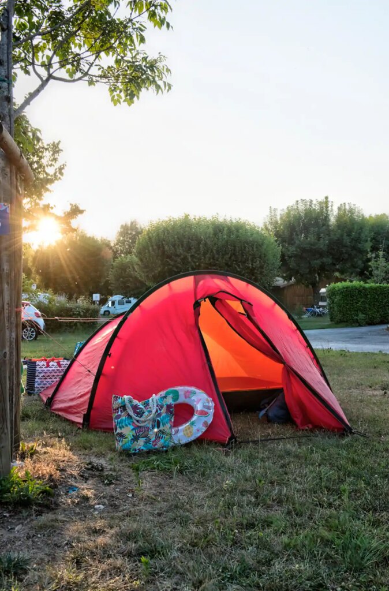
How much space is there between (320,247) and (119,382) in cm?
3256

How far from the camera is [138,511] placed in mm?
3133

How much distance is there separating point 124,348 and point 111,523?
2302 millimetres

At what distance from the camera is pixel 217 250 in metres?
24.7

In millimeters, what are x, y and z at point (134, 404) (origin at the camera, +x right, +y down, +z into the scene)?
(-527, 950, 4242)

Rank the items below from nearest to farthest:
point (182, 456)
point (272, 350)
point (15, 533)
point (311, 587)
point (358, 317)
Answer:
1. point (311, 587)
2. point (15, 533)
3. point (182, 456)
4. point (272, 350)
5. point (358, 317)

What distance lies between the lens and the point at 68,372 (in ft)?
20.1

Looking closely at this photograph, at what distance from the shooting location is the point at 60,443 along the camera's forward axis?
14.8ft

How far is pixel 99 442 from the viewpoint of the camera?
14.8ft

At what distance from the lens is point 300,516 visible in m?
3.06

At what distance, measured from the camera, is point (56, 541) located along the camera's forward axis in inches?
107

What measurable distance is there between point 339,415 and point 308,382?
0.43 m

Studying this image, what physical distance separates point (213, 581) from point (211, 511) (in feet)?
2.41

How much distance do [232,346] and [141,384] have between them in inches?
71.1

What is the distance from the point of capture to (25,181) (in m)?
4.09

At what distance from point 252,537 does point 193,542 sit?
0.34m

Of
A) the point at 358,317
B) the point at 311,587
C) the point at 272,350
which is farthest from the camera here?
the point at 358,317

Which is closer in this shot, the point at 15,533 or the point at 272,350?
the point at 15,533

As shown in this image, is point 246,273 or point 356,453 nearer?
point 356,453

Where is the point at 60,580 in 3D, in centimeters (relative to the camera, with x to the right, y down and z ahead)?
(-64, 137, 233)

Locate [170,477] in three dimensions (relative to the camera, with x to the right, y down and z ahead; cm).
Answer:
(-19, 140, 376)

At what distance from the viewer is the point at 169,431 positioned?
436 centimetres
